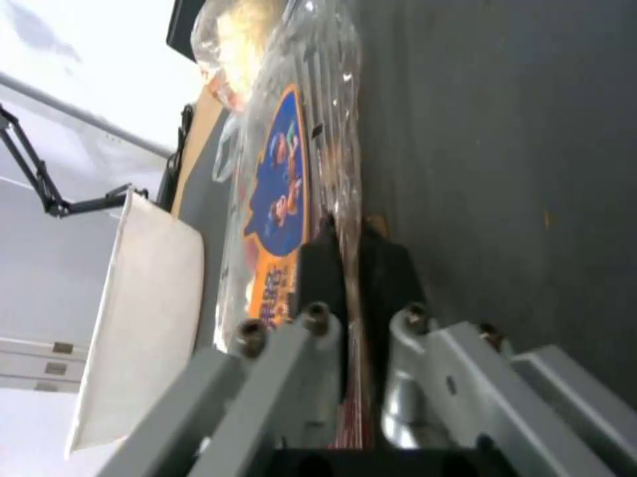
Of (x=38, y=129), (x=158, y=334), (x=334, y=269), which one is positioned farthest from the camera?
(x=38, y=129)

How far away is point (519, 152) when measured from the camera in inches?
3.92

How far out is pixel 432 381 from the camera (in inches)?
3.21

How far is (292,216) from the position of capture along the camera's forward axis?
0.503 feet

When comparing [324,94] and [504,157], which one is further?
[324,94]

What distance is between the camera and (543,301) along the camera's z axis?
8.6cm

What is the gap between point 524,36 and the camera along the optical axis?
0.347 ft

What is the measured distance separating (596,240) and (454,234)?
1.55 inches

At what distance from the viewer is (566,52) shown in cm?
9.4

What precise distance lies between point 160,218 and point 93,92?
2.097 ft

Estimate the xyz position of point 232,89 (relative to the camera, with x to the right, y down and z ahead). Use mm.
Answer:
(-82, -105, 302)

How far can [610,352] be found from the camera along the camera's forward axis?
73mm

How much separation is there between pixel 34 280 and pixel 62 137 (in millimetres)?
327

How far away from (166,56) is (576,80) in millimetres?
791

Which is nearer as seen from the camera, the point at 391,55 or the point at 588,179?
the point at 588,179

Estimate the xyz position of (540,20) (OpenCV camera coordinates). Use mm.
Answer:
(70, -52, 102)

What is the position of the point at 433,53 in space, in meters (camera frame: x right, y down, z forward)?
(0.049, -0.060, 0.138)

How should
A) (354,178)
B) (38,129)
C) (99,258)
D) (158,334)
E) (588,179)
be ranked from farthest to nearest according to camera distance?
(99,258) → (38,129) → (158,334) → (354,178) → (588,179)

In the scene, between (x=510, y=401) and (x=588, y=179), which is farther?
(x=588, y=179)

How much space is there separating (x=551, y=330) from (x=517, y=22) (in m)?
0.078

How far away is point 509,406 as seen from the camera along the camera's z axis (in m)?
0.060

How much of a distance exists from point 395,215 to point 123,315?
10.50 inches

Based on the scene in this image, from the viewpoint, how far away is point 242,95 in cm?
29.6
